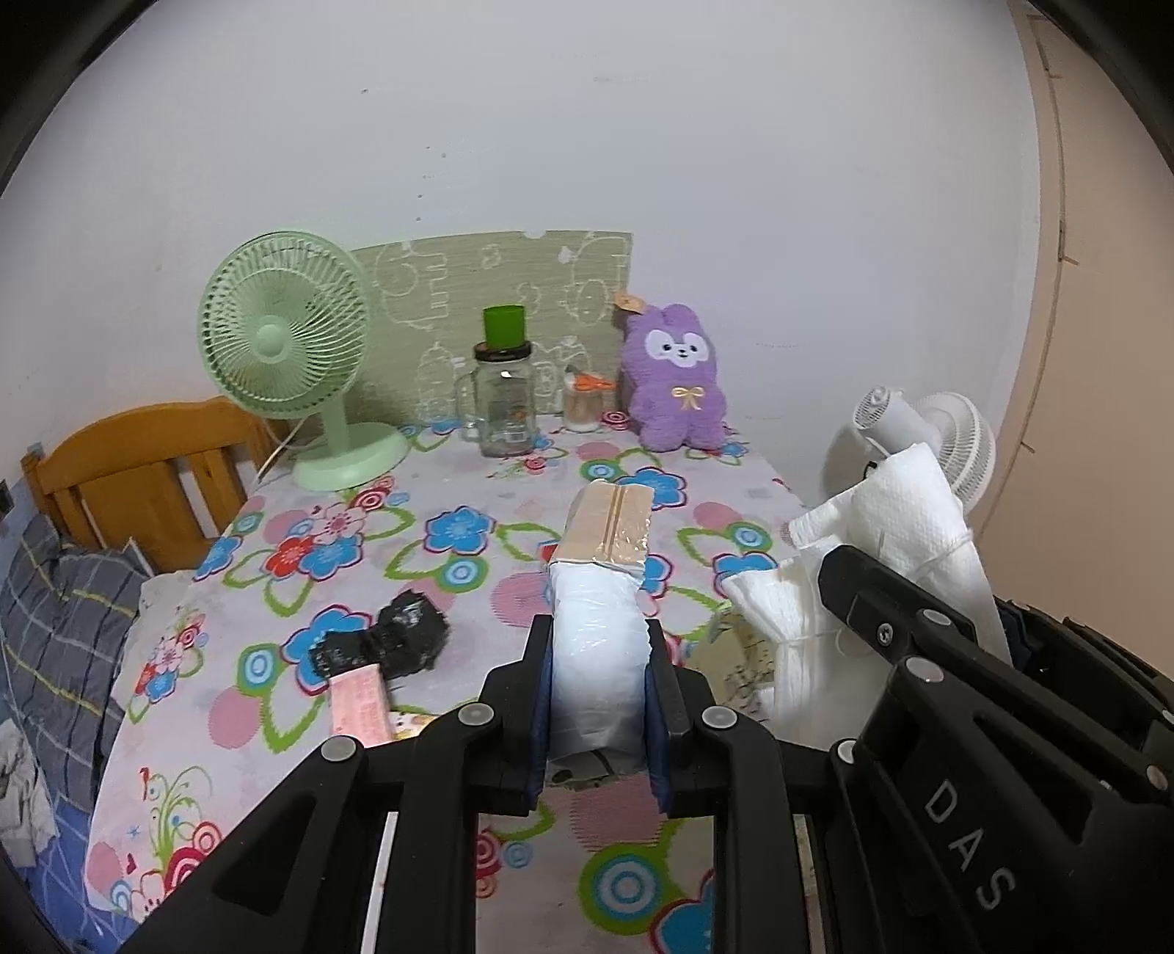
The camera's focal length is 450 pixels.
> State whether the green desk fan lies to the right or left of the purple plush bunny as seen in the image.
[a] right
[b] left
[b] left
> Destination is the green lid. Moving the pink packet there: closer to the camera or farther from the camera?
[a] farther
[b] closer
[a] farther
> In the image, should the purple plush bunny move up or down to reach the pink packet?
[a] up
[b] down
[b] down
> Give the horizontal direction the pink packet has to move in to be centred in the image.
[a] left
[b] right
[b] right
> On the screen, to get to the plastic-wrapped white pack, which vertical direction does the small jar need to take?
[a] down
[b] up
[a] down
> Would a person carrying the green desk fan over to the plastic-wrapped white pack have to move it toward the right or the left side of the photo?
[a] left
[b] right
[b] right
